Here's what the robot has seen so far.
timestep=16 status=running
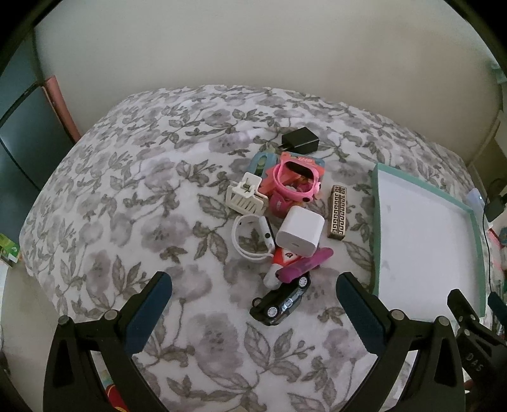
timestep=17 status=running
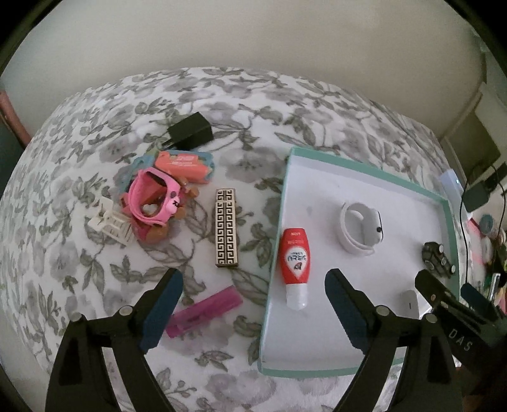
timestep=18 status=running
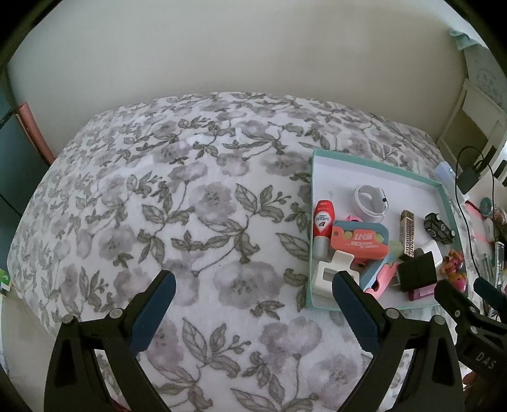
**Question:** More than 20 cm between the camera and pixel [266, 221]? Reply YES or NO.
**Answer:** YES

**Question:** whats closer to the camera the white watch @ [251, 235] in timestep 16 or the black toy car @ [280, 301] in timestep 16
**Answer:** The black toy car

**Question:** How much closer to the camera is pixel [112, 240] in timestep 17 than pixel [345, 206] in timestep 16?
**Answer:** 5.6 cm

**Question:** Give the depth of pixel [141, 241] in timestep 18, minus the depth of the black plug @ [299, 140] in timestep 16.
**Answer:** -5.3 cm

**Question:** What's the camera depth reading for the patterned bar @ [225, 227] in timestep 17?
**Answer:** Around 18.9 cm

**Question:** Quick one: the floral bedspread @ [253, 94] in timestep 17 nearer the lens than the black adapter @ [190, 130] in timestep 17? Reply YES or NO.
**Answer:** NO

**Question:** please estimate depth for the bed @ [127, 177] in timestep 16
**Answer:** Around 31.0 cm

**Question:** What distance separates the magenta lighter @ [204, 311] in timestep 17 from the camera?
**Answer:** Around 16.1 cm

